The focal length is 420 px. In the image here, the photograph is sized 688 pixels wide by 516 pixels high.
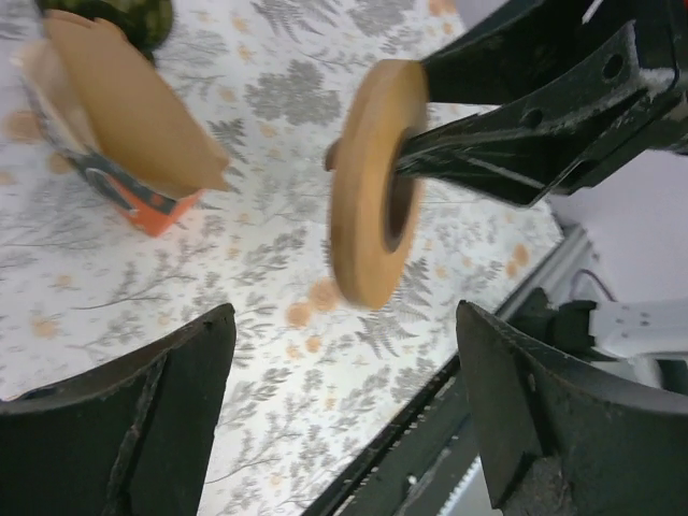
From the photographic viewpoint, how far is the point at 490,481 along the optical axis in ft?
0.37

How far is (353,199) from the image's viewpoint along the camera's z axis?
0.15m

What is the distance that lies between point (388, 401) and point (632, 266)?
23.51 inches

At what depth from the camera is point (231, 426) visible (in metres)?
0.42

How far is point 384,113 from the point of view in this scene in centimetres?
16.1

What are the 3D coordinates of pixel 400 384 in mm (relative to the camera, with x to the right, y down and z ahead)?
(64, 160, 540)

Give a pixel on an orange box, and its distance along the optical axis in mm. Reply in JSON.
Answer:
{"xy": [151, 210], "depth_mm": 336}

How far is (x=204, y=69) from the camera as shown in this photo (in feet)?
1.52

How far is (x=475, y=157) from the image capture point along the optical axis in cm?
19.5

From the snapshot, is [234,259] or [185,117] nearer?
[185,117]

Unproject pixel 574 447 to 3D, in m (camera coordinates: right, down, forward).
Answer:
(0.038, 0.032, 0.071)

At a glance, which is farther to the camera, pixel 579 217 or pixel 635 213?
pixel 579 217

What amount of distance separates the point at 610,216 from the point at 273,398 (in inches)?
27.64

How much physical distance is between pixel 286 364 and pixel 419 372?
0.19m

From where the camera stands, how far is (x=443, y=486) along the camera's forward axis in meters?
0.55

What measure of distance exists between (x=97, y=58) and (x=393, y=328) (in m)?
0.42

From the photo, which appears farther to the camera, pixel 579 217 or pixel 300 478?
pixel 579 217

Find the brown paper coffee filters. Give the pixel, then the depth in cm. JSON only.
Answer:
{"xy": [124, 108], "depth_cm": 29.4}

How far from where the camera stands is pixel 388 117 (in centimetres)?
16.7
